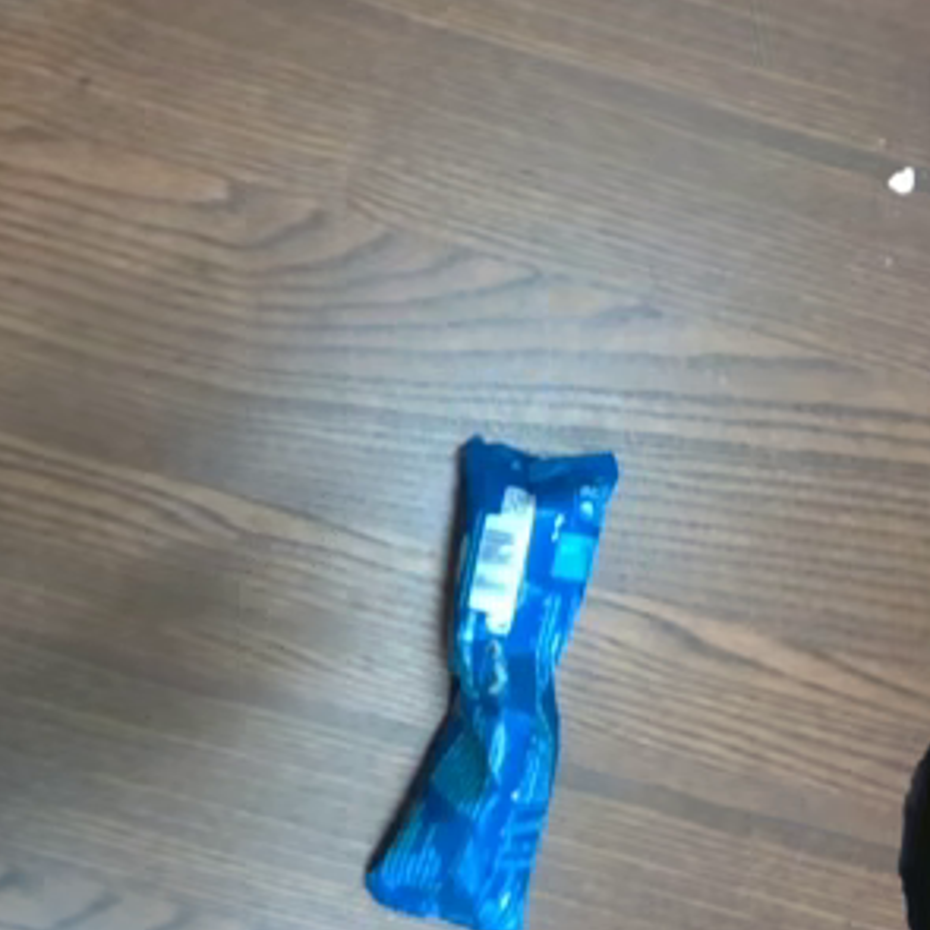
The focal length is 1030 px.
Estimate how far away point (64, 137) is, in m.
0.412
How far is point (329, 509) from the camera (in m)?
0.413
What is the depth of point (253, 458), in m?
0.412
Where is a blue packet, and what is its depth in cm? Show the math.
Pixel: (455, 859)
Edges: (441, 919), (538, 459)
Size in pixels = sqrt((538 - 441)^2 + (919 - 459)^2) = 470 px
Physical size ≈ 18.0 cm
Depth = focal length * physical size / size in pixels = 1030 * 18.0 / 470 = 39.4 cm
